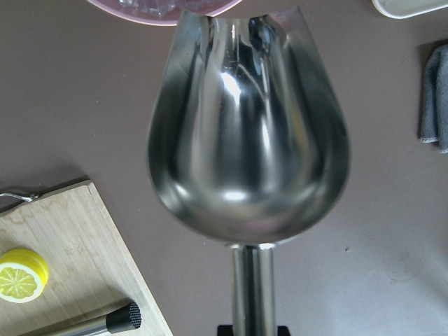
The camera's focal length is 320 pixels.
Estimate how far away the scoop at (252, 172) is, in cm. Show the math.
Actual size ≈ 8.4 cm
Opposite edges: (149, 175), (348, 170)
Size in the image = √((348 - 149)² + (175 - 170)²) = 199 px
Distance = focal length · actual size / size in the image = 320 · 8.4 / 199 = 13.5 cm
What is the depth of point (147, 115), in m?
0.36
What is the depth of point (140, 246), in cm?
41.2
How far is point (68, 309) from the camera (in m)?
0.41
